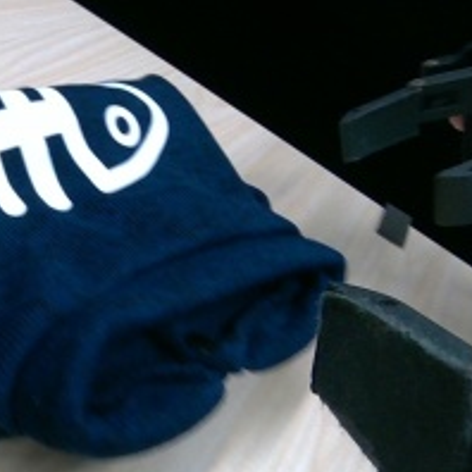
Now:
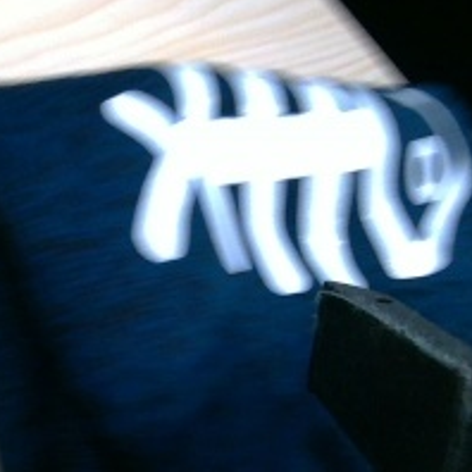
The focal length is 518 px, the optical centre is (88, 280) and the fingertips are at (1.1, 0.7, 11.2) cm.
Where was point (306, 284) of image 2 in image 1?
[26, 208]
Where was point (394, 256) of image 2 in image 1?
[98, 179]
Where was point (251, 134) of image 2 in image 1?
out of view
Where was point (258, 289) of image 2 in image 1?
out of view
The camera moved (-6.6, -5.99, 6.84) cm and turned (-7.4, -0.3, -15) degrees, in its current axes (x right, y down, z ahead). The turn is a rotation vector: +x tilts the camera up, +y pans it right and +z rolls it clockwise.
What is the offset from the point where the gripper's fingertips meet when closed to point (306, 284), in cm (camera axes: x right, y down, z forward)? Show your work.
Match in image 1: (26, 208)
Lens distortion: small
With the camera's turn undone = (26, 208) rotated by (7.4, 0.3, 15) degrees = (57, 125)
Shift in x = 57 - 306 = -249 px
Pixels from centre = 57 - 88 = -31 px
Depth = (focal length * move right - pixels from centre * move ahead) / shift = (518 * (-6.6) - (-31) * 6.84) / (-249) = (-3418.8 - (-212.04)) / (-249) = -3206.76 / (-249) = 12.9 cm
Right of the camera = (x - centre x) * depth / focal length = (306 - 88) * 12.9 / 518 = 5.4 cm
Down from the camera = (y - centre y) * depth / focal length = (284 - 280) * 12.9 / 518 = 0.1 cm
From the fingertips = (right, down, depth) - fingertips = (5.4, 0.1, 12.9) - (1.1, 0.7, 11.2) = (4.3, -0.6, 1.7) cm
Between the fingers? no
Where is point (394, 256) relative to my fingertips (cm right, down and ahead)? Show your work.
Match in image 1: (98, 179)
Lens distortion: small
With the camera's turn undone = (98, 179) rotated by (7.4, 0.3, 15) degrees = (137, 115)
Shift in x = 137 - 394 = -257 px
Pixels from centre = 137 - 88 = 49 px
Depth = (focal length * move right - pixels from centre * move ahead) / shift = (518 * (-6.6) - 49 * 6.84) / (-257) = (-3418.8 - 335.16) / (-257) = -3753.96 / (-257) = 14.6 cm
Right of the camera = (x - centre x) * depth / focal length = (394 - 88) * 14.6 / 518 = 8.6 cm
Down from the camera = (y - centre y) * depth / focal length = (256 - 280) * 14.6 / 518 = -0.7 cm
From the fingertips = (right, down, depth) - fingertips = (8.6, -0.7, 14.6) - (1.1, 0.7, 11.2) = (7.5, -1.4, 3.4) cm
Between the fingers? no
